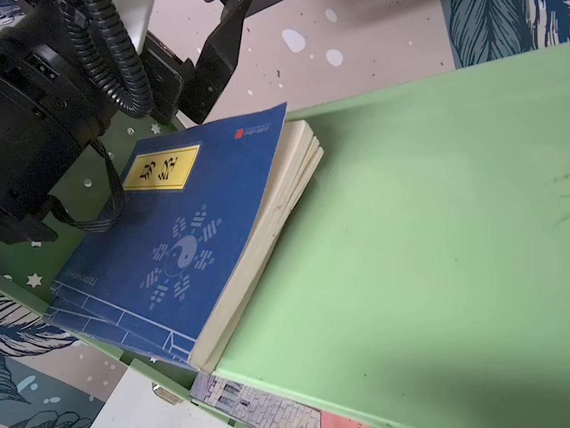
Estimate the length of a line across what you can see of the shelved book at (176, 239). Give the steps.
Actual size ≈ 13.7 cm
Edges: (123, 346), (239, 116)
Size in the image = √((239 - 123)² + (346 - 116)²) = 258 px
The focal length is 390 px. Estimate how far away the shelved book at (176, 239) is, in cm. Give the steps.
Depth = focal length · actual size / size in the image = 390 · 13.7 / 258 = 20.7 cm
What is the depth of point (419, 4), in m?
0.431
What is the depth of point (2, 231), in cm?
20.0
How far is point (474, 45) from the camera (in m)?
0.439
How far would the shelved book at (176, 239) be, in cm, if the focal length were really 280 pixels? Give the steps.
Depth = focal length · actual size / size in the image = 280 · 13.7 / 258 = 14.9 cm
